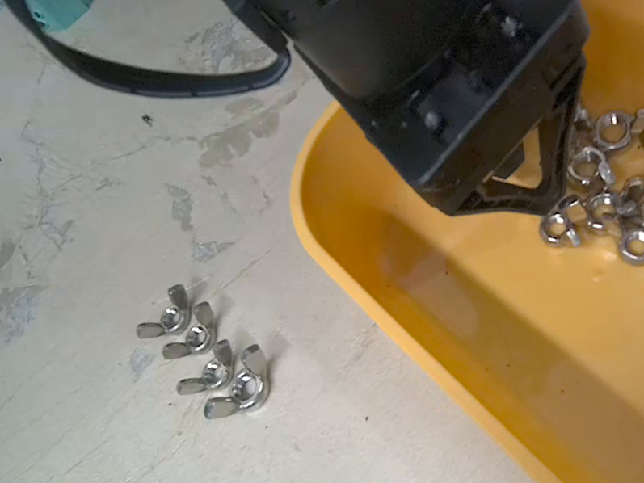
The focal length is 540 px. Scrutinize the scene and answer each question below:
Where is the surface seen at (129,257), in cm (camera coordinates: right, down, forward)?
(-11.4, 1.3, 38.2)

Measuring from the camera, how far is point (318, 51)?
16.6cm

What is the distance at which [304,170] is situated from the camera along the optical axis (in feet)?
0.820

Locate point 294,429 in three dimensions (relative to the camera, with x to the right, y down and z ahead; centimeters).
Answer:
(-1.2, 8.9, 27.5)

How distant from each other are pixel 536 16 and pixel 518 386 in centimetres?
14.1

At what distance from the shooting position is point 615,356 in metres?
0.214

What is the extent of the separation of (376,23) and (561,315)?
0.483 feet

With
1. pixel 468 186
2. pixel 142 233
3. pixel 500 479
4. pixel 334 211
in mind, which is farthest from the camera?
pixel 142 233

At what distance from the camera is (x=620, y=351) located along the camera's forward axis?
21.4 centimetres

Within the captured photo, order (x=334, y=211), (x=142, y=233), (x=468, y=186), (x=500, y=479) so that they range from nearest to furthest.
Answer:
1. (x=468, y=186)
2. (x=500, y=479)
3. (x=334, y=211)
4. (x=142, y=233)

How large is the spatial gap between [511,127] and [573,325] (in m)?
0.106

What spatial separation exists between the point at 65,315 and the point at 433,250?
0.790 feet

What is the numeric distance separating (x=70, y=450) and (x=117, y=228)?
133 millimetres

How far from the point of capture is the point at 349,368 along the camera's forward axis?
27.5cm

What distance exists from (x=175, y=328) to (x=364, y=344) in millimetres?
115

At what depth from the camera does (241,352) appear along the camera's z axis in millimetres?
310

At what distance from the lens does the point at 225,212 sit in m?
0.361

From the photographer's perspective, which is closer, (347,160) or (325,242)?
(325,242)

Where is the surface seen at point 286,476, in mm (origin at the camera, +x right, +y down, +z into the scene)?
(-16, 107, 266)

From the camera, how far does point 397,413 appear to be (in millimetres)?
253

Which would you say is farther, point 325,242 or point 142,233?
point 142,233

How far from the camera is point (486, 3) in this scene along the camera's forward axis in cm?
17.0
